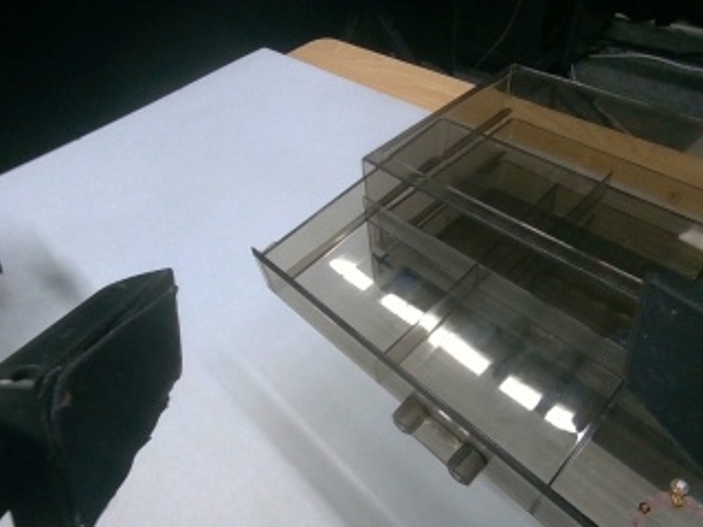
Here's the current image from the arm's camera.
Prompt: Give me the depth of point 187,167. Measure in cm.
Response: Point 187,167 sits about 43.6 cm away.

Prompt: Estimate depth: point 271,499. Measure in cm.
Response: The camera is 23.7 cm from point 271,499.

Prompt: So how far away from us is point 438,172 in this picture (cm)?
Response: The depth is 28.3 cm.

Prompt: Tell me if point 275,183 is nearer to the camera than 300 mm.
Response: No.

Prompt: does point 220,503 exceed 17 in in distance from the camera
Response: No.

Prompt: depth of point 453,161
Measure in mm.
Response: About 289 mm from the camera.

